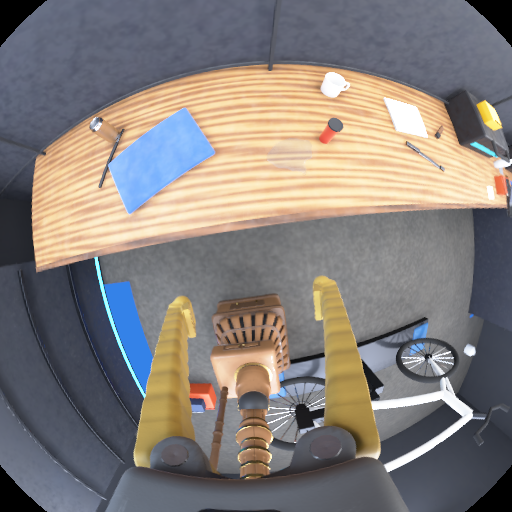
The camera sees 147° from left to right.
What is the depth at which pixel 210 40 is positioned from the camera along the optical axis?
437 millimetres

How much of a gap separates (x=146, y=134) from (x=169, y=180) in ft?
0.845

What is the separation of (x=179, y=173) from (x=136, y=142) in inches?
10.77

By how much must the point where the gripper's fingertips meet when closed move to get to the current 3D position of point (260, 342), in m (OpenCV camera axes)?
(0.029, 0.434, 0.827)

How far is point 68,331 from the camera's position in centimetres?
100.1

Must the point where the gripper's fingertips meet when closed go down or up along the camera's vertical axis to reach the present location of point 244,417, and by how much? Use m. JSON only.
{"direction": "down", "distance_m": 0.608}

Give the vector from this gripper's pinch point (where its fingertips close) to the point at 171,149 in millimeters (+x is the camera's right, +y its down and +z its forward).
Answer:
(-319, -462, 412)

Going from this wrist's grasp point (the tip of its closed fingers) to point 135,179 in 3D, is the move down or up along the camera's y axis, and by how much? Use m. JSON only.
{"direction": "up", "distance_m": 0.357}

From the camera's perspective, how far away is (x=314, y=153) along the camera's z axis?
67.5 cm

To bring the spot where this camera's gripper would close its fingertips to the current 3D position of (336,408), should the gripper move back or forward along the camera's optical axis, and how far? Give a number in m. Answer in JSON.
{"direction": "back", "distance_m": 0.174}

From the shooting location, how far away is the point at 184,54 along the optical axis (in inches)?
19.02

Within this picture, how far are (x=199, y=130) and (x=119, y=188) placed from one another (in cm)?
39.8

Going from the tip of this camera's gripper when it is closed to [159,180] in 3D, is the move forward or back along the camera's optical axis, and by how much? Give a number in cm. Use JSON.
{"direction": "forward", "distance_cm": 42.5}

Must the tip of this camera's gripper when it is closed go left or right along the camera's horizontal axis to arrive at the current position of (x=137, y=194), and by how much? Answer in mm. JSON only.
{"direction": "left", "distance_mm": 457}

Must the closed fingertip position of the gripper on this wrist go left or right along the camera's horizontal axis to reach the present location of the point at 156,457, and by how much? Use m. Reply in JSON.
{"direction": "left", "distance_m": 0.027}

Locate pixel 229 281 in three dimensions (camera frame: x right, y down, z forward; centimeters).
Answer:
(-22.0, 21.2, 163.5)

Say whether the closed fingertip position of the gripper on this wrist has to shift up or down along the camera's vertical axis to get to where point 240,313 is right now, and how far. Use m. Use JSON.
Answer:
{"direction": "down", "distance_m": 0.336}

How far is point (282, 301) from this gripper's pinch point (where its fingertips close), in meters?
1.492

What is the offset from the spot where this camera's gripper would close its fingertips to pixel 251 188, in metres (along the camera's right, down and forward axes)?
(-0.012, -0.297, 0.458)

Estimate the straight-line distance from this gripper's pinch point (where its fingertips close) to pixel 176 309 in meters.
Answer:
0.087
